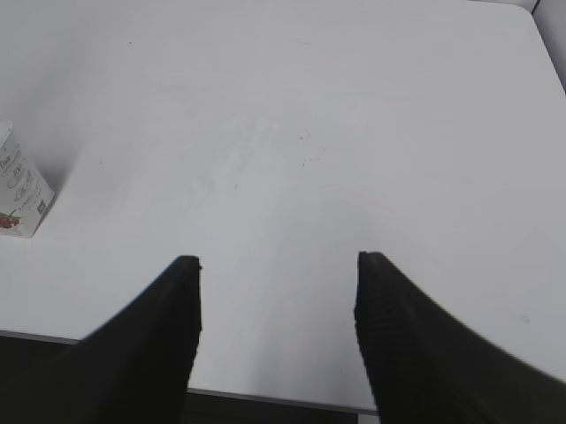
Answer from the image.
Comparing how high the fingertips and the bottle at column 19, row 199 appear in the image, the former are lower.
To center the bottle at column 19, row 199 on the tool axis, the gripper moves 21 cm left and 8 cm down.
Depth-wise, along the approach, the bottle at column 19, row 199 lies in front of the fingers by 24 cm.
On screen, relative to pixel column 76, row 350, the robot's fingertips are higher.
